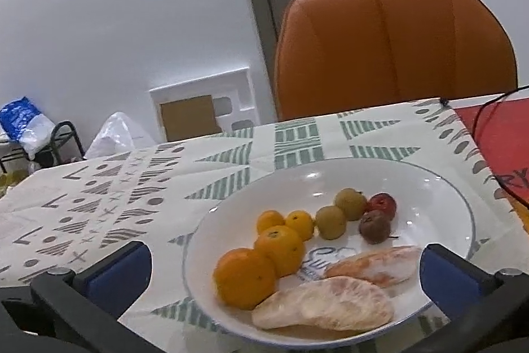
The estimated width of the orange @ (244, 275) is 0.042 m.
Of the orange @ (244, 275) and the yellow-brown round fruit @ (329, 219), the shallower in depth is the orange.
